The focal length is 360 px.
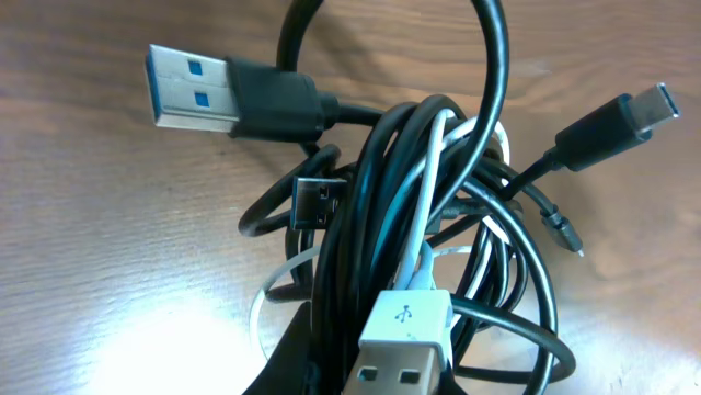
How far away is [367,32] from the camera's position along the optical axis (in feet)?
0.901

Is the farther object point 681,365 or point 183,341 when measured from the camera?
point 681,365

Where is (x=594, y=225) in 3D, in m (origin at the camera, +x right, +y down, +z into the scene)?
(0.293, 0.034, 0.430)

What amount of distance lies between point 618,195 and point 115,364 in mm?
549

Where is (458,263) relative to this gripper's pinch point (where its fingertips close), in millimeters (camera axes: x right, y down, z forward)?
(97, 27, 230)

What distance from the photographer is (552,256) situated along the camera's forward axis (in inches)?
15.38

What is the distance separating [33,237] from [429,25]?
31.1cm

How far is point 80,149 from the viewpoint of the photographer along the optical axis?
0.192 metres

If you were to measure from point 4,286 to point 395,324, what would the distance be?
0.699 feet

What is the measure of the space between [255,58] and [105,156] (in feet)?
0.353

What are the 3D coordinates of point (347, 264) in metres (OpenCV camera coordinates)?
(-0.002, 0.019, 0.101)

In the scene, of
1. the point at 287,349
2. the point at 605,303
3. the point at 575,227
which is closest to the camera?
the point at 287,349

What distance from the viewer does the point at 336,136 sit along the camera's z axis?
0.872ft

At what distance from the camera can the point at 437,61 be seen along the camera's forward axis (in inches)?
12.11

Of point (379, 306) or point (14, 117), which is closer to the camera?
point (379, 306)

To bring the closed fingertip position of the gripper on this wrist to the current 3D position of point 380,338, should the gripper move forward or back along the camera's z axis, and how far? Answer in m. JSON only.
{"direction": "back", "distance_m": 0.017}

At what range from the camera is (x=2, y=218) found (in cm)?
17.9

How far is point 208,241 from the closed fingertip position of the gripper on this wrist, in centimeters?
15.8

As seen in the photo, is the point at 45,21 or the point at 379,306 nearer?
the point at 379,306

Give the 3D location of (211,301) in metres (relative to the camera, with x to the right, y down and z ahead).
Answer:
(-0.090, 0.066, 0.227)

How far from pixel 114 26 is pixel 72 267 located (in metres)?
0.135

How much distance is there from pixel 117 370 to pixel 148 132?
0.456 feet

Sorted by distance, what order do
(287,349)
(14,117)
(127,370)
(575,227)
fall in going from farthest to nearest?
(575,227) → (127,370) → (14,117) → (287,349)

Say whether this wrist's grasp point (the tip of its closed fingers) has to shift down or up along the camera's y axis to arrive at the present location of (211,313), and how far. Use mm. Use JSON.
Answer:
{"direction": "down", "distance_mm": 40}

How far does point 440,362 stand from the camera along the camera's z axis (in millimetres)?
65

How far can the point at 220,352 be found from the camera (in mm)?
230

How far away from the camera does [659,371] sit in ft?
1.705
